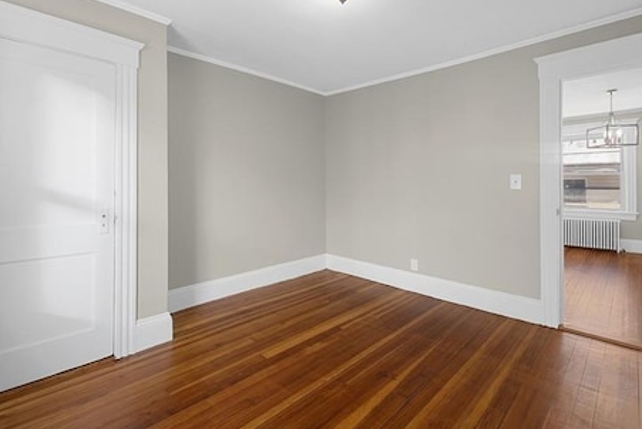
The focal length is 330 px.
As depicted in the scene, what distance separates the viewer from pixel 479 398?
197 centimetres

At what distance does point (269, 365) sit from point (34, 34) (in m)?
2.53

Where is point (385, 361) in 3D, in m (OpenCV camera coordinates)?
(0.45, 0.99, 2.37)

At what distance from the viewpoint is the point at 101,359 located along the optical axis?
241cm

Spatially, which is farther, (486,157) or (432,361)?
(486,157)

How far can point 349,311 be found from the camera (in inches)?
127

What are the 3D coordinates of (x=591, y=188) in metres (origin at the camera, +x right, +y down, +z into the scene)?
(5.18, -0.52, 6.21)

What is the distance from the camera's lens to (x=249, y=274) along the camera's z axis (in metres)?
3.85

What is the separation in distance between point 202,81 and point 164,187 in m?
1.34

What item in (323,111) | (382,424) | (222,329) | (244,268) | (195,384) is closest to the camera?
(382,424)

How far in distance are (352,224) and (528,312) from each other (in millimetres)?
2144

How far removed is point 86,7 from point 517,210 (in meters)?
3.72

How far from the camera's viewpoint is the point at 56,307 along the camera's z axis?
7.23ft

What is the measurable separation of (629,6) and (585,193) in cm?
517

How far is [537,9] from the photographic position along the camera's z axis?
2.26 m

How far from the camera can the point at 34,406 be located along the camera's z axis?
1.94 m

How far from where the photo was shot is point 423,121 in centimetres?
358

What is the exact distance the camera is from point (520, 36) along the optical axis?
270cm

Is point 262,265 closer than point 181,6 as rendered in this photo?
No

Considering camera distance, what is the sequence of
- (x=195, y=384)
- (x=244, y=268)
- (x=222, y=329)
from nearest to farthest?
(x=195, y=384) < (x=222, y=329) < (x=244, y=268)

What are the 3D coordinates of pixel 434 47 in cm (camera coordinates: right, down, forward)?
(107, -157, 296)

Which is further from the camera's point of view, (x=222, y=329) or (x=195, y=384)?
(x=222, y=329)

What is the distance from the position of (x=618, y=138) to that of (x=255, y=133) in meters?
5.21
